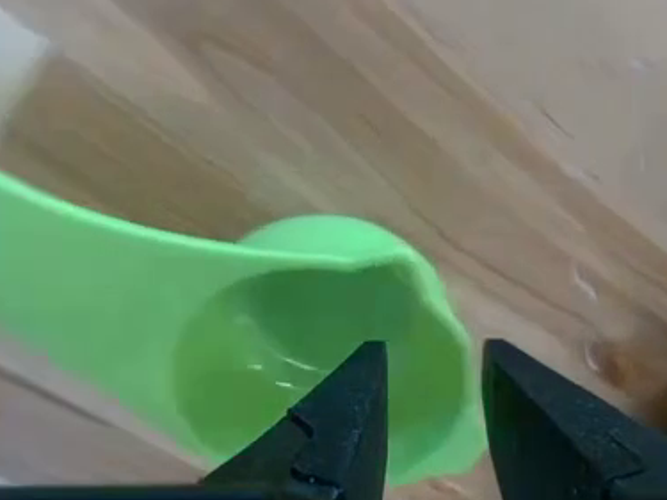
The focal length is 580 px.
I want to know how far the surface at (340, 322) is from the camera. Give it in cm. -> 12.4 cm.
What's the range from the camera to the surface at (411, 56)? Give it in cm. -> 12.1 cm.
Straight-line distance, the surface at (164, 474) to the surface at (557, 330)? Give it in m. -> 0.130 m.
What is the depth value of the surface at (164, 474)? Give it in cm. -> 18.8 cm.
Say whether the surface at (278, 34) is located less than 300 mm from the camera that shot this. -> Yes.
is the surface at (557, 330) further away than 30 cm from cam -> No.
